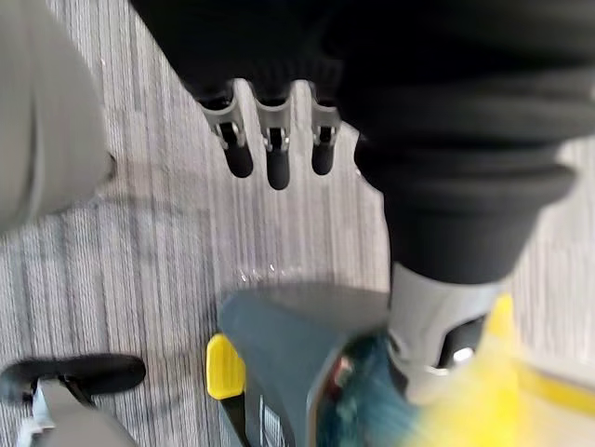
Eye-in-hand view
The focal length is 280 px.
The surface at (373, 275) vs the surface at (527, 131): is the first one nearer the camera? Answer: no
Calculate the distance from the surface at (284, 226) to the surface at (104, 226). Report lengths in centimeters. Round it. Answer: approximately 34 cm
How far off is the surface at (284, 226) from whoever took this picture, in centimeters? Round it. Answer: approximately 66 cm
The surface at (104, 226): more than 40 cm from the lens or not? Answer: yes
